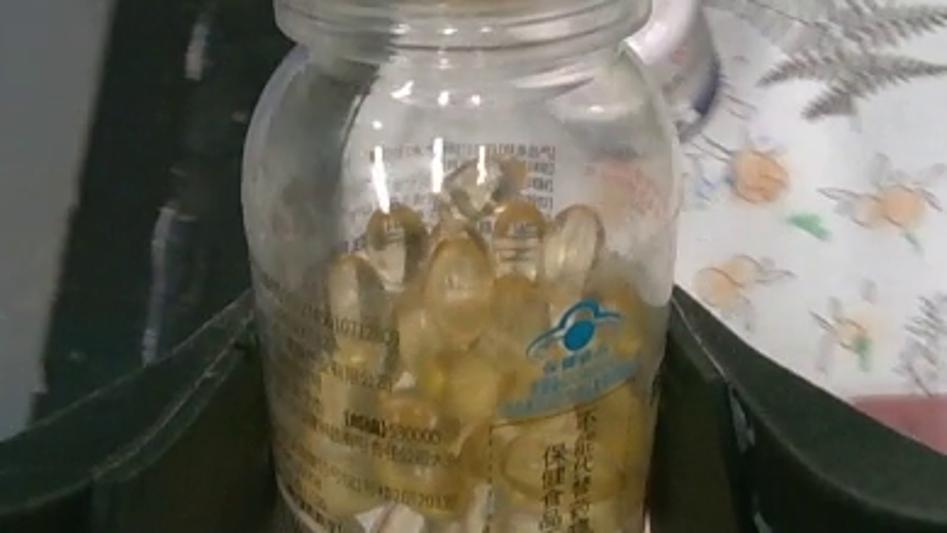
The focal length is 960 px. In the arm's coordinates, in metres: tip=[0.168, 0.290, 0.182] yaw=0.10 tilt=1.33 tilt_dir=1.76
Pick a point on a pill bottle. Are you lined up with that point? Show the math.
Pill bottle: at (463, 139)
Going straight down, the gripper lands at: (469, 296)
Gap right in the image ≈ 0.023 m
Gap up in the image ≈ -0.005 m, ignoring height (the point only appears above the landing spot because of the viewpoint)
Image right, in the arm's axes = (cos(yaw), sin(yaw)) = (cos(0.10), sin(0.10)) = (0.995, 0.100)
Image up, in the arm's axes = (-sin(yaw), cos(yaw)) = (-0.100, 0.995)
Move = gap right * image right + gap up * image up = 0.023 * (0.995, 0.100) + (-0.005) * (-0.100, 0.995) = (0.023, -0.003) m
Goal = tip + move = (0.168, 0.290) + (0.023, -0.003) = (0.191, 0.287) m
Distance to move = sqrt(0.023^2 + (-0.003)^2) = 0.023 m
Lined up (within 0.02 m)? 0.023 >= 0.02, so no
